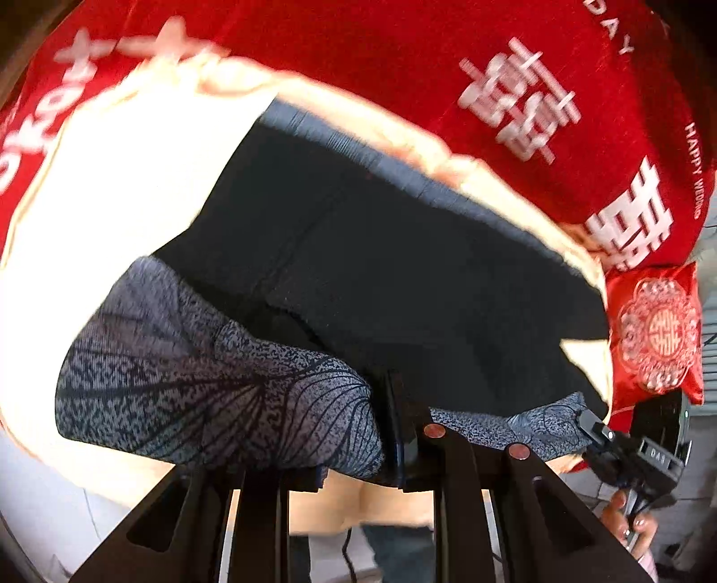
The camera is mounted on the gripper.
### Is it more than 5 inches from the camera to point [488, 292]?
yes

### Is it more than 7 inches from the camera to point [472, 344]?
yes

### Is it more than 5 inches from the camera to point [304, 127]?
yes

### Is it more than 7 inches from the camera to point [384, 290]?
yes

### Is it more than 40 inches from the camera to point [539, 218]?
no

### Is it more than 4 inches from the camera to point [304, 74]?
yes

